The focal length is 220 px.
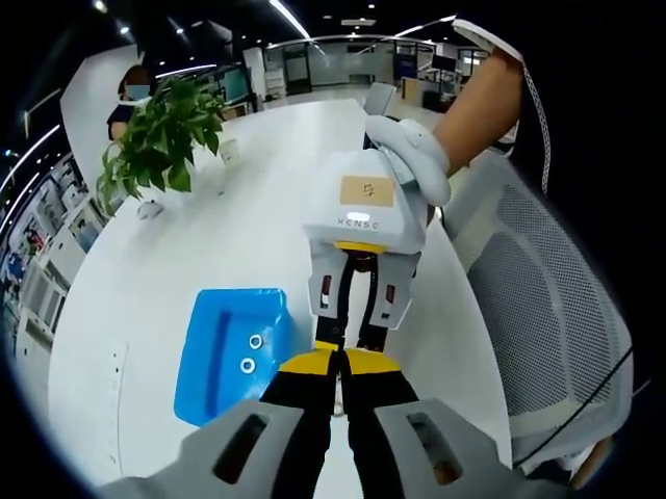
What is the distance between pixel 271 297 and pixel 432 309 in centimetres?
20.1

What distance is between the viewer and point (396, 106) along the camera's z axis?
396.2 centimetres

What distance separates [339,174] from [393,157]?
0.030 meters

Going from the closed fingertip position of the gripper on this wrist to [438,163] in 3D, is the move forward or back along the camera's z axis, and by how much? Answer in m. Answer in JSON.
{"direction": "back", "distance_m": 0.019}

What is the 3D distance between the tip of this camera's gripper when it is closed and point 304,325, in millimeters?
156

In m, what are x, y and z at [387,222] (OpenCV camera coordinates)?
(0.023, -0.013, 0.100)

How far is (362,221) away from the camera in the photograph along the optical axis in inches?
4.01

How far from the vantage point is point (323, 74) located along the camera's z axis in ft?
16.143

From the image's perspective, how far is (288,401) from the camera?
0.059 meters

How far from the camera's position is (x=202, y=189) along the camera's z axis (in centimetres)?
53.8

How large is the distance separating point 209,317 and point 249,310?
0.057m

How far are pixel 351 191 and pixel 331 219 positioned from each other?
1.7 cm

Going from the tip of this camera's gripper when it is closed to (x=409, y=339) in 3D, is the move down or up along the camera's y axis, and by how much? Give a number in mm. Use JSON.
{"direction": "down", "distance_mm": 48}

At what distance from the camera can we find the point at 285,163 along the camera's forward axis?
1.895 feet

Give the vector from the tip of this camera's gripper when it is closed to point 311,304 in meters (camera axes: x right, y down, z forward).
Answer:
(-0.025, -0.014, 0.062)

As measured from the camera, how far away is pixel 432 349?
224 millimetres

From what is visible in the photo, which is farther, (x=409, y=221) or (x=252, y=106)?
(x=252, y=106)

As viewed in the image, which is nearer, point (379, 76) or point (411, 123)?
point (411, 123)

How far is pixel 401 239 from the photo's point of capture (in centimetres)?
10.4

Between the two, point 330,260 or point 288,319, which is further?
point 288,319

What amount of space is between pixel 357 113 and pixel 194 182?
2.708 feet

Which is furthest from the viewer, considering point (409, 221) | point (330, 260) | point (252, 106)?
point (252, 106)

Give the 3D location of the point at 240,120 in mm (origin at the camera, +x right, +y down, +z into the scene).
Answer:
(-666, -895, 1209)

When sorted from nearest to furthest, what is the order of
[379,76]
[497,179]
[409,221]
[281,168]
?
[409,221], [497,179], [281,168], [379,76]

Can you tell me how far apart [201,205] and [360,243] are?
0.528m

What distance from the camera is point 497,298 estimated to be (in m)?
0.267

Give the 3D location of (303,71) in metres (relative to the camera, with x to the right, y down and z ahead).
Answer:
(-1.019, -5.284, 4.823)
